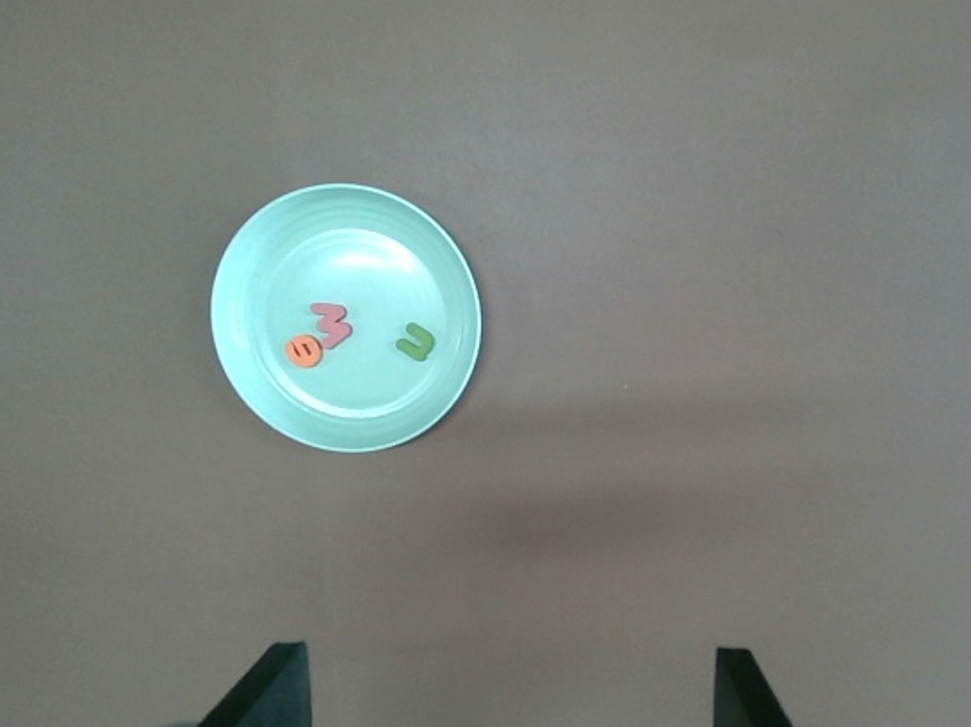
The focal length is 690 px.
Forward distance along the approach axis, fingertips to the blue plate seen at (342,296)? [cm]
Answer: About 38.0 cm.
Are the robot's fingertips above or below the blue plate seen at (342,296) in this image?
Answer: Below.
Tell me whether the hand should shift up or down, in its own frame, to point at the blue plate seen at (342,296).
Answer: Up.
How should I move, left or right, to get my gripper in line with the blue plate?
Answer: Left.
